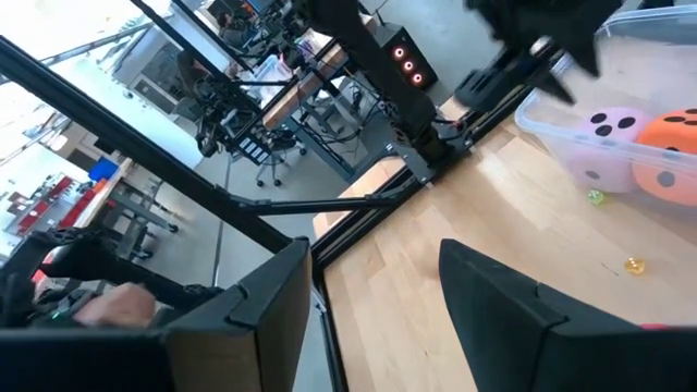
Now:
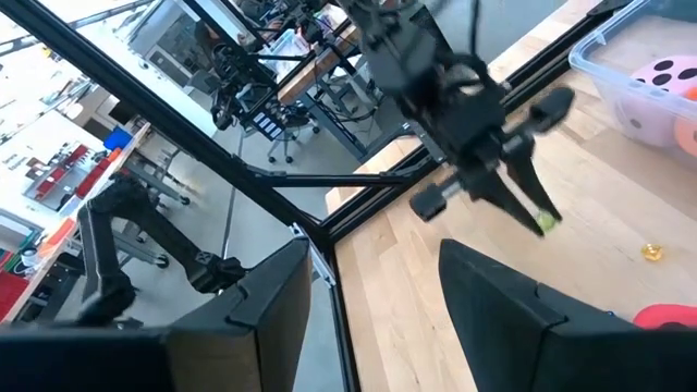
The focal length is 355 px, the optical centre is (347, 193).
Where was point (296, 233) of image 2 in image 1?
hidden
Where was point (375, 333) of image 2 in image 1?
[367, 361]
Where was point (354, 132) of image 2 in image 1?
[340, 153]
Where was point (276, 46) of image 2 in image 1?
[259, 72]
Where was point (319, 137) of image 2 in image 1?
[306, 159]
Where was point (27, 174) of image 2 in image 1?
[9, 209]
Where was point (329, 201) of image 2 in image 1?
[316, 226]
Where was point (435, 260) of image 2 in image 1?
[424, 282]
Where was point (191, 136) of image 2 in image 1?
[172, 169]
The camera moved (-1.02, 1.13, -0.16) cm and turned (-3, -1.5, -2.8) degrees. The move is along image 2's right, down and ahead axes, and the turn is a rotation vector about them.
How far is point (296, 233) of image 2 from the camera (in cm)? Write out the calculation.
In image 1: hidden, so can't triangulate
Depth ≈ 73.7 cm
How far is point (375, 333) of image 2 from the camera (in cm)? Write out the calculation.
In image 1: (367, 361)
Lens distortion: small
Corrected for the turn = (367, 361) rotated by (3, 1.5, 2.8) degrees = (368, 340)
Disparity in x = 368 − 375 = -7 px, too small to triangulate
Depth ≈ 56.8 cm
